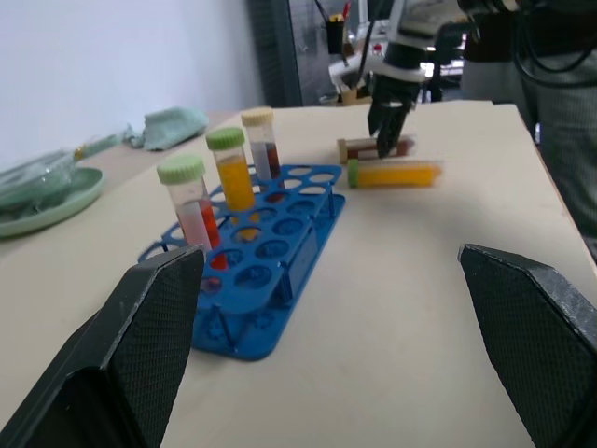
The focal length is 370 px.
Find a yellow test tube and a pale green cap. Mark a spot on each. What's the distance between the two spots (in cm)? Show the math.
Yellow test tube: at (398, 173), depth ≈ 44.5 cm
Pale green cap: at (183, 168), depth ≈ 26.0 cm
Offset across the image ≈ 20.6 cm
Depth offset = 44.5 - 26.0 = 18.5 cm
Total distance = √(offset across the image² + depth offset²) = √(20.6² + 18.5²) = 27.7 cm
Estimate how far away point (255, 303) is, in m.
0.24
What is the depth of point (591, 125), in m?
0.83
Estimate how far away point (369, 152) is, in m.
0.52
